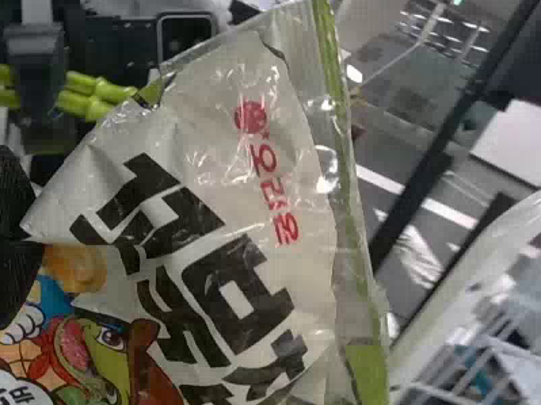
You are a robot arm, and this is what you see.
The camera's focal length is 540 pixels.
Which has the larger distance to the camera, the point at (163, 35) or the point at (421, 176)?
the point at (421, 176)
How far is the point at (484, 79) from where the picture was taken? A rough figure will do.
around 68 inches
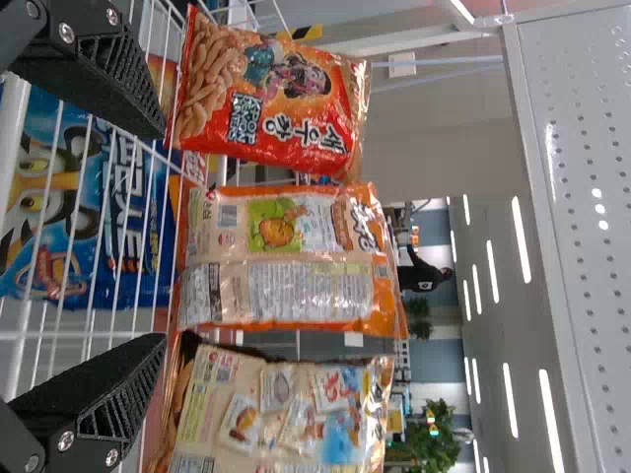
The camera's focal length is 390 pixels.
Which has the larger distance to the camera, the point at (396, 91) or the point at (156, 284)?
the point at (396, 91)
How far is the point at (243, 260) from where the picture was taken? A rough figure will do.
around 14 inches
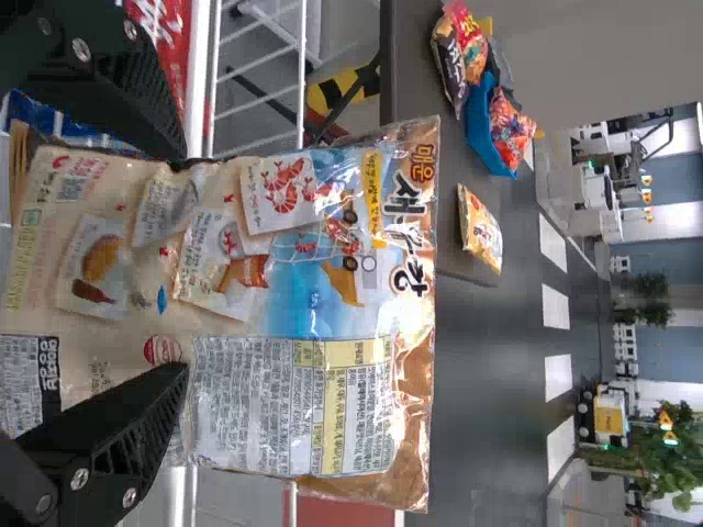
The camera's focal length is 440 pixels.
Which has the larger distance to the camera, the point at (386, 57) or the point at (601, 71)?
the point at (601, 71)
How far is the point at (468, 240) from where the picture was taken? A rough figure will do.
around 44 inches
